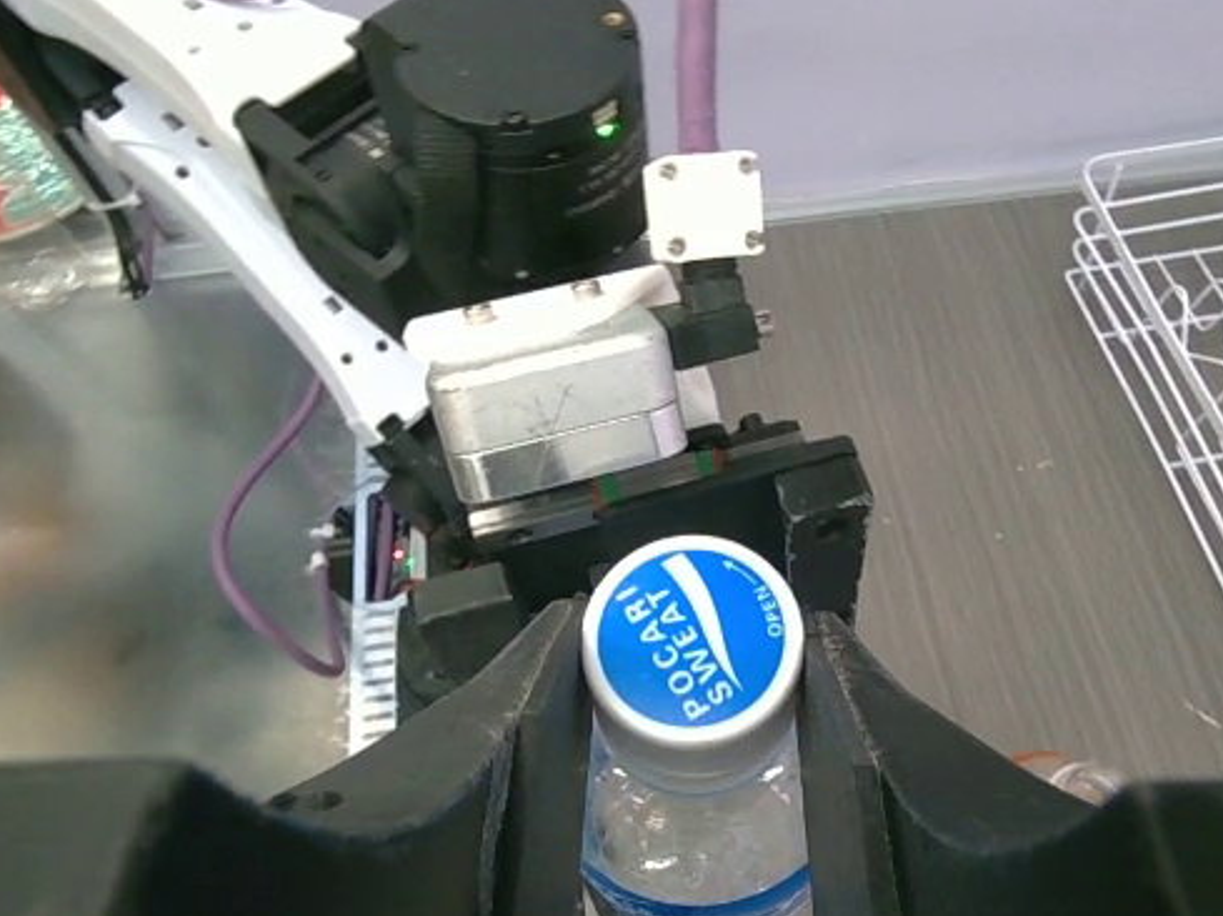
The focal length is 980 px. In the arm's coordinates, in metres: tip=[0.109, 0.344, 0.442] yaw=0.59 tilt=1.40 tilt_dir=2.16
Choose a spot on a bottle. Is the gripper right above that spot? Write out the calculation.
Bottle: pixel (694, 621)
Going straight down, the gripper lands at: (698, 627)
Offset right in the image ≈ 0.000 m
Offset up in the image ≈ -0.007 m
Image right, in the arm's axes = (cos(yaw), sin(yaw)) = (cos(0.59), sin(0.59)) = (0.831, 0.556)
Image up, in the arm's axes = (-sin(yaw), cos(yaw)) = (-0.556, 0.831)
Move = offset right × image right + offset up × image up = 0.000 × (0.831, 0.556) + (-0.007) × (-0.556, 0.831) = (0.004, -0.006) m
Goal = tip + move = (0.109, 0.344) + (0.004, -0.006) = (0.113, 0.338) m
Distance to move = √(0.004² + (-0.006)²) = 0.007 m
Lined up (within 0.02 m)? 0.007 < 0.02, so yes
